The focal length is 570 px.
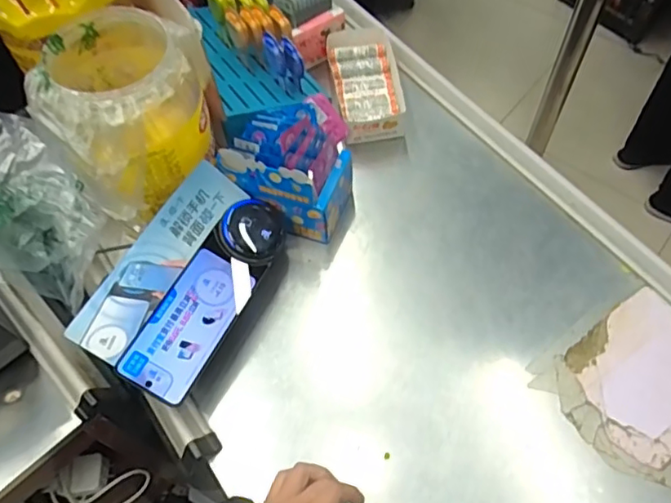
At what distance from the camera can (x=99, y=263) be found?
2.184 ft

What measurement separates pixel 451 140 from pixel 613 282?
27.1cm

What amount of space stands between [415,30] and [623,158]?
0.999 metres

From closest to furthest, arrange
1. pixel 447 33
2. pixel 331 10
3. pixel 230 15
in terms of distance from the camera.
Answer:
pixel 230 15
pixel 331 10
pixel 447 33

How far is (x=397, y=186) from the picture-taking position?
73.4cm

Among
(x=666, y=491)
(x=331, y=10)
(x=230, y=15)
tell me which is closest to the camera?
(x=666, y=491)

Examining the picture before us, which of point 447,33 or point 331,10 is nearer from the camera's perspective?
point 331,10

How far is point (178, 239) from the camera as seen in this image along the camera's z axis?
0.613 m

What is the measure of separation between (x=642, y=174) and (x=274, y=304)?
1.477 m

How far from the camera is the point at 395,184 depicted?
736 millimetres

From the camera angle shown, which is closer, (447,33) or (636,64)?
(636,64)

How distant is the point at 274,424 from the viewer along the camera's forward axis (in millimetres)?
596

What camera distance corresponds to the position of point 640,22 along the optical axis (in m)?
1.990

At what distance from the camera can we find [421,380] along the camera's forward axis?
599 millimetres

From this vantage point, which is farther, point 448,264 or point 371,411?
point 448,264

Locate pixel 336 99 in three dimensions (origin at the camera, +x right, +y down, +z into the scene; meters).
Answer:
(0.002, -0.210, 0.783)

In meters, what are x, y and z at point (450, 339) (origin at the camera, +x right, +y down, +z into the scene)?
(0.125, 0.096, 0.621)

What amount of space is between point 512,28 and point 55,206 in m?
1.978

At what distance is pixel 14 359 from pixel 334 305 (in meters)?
0.348

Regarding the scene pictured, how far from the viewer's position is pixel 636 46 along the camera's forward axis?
203.6 cm

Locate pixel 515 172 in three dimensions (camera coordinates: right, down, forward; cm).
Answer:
(23.1, -10.1, 73.0)

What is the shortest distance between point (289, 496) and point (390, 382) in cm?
15.7

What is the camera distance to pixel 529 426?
1.862 feet
